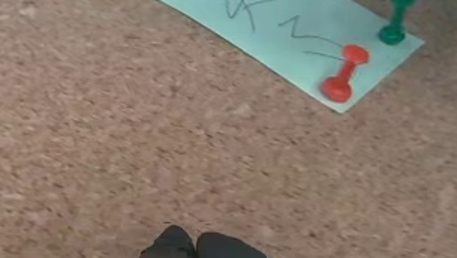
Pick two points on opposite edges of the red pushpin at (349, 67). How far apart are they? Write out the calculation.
Actual size ≈ 1.5 cm
Opposite edges: (329, 100), (363, 48)
Size in the image = √((363 − 329)² + (100 − 48)²) = 62 px
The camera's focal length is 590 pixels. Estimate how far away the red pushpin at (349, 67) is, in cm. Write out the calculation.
Depth = focal length × actual size ÷ size in the image = 590 × 1.5 ÷ 62 = 14.3 cm
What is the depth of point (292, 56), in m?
0.157
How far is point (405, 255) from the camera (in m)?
0.118
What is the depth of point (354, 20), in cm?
17.4
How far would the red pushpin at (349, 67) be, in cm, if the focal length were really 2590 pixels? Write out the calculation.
Depth = focal length × actual size ÷ size in the image = 2590 × 1.5 ÷ 62 = 62.7 cm
